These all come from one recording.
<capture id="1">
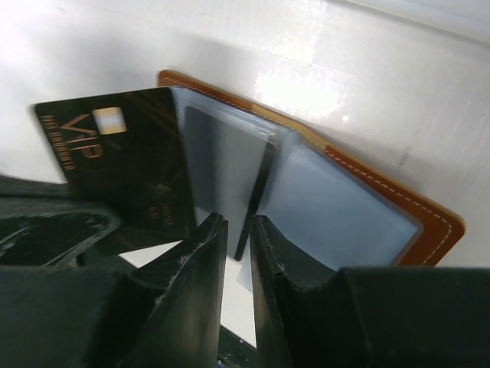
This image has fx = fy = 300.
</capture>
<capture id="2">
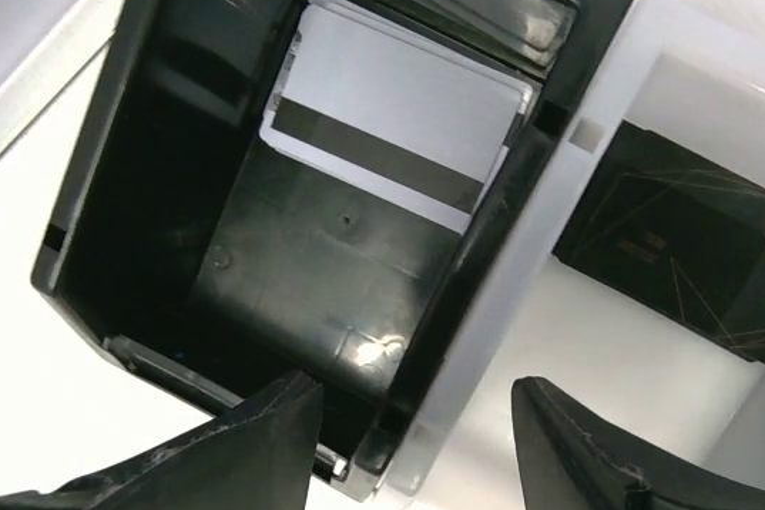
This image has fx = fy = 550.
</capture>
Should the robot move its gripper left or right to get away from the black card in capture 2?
Left.

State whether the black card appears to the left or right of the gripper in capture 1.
Left.

